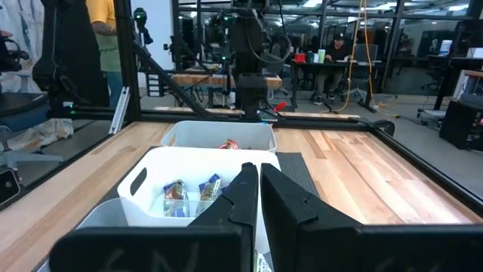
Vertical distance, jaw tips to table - 19.0 cm
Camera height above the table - 24.7 cm
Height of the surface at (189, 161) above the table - 6.0 cm
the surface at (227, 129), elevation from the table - 6.6 cm
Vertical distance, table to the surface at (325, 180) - 0.0 cm
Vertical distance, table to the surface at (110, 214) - 5.3 cm
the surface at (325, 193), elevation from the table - 0.0 cm
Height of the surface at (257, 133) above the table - 6.0 cm
